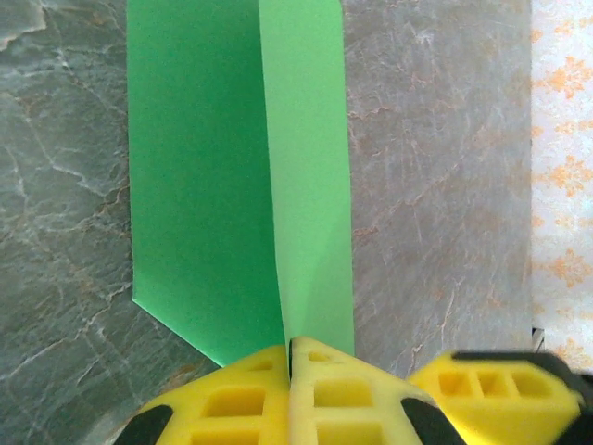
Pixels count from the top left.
How much more must the gripper move forward for its fingers to be level with the sheet located at [203, 185]?
About 2.0 centimeters.
image from the wrist: is it up or down to get on the sheet located at [203, 185]
Up.
In the left-right direction, how far is the sheet located at [203, 185] from the fingers?
2.5 centimeters left.
